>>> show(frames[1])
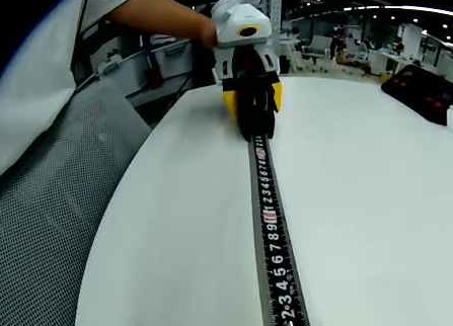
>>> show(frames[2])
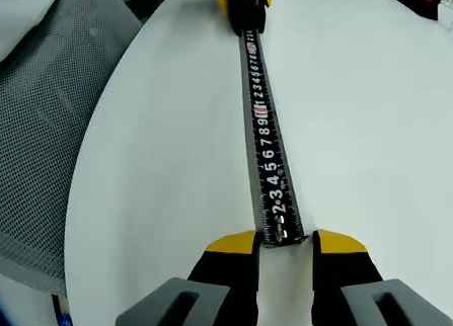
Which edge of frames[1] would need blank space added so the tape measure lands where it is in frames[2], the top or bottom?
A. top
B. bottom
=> B.
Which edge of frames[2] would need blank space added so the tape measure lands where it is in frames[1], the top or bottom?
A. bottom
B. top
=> B.
